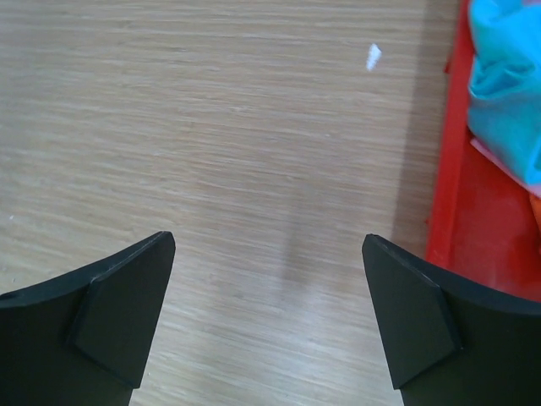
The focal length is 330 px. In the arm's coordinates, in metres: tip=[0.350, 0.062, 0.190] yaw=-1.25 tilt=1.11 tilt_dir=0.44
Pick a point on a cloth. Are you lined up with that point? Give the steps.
Cloth: at (504, 112)
Going straight down, the gripper lands at: (311, 261)
Gap right in the image ≈ 0.155 m
Gap up in the image ≈ 0.106 m
Image right, in the arm's axes = (cos(yaw), sin(yaw)) = (cos(-1.25), sin(-1.25)) = (0.315, -0.949)
Image up, in the arm's axes = (-sin(yaw), cos(yaw)) = (0.949, 0.315)
Move = gap right * image right + gap up * image up = 0.155 * (0.315, -0.949) + 0.106 * (0.949, 0.315) = (0.149, -0.114) m
New position = tip + move = (0.350, 0.062) + (0.149, -0.114) = (0.499, -0.052) m
Distance to move = sqrt(0.149^2 + (-0.114)^2) = 0.188 m
Lined up (within 0.02 m)? 0.188 >= 0.02, so no
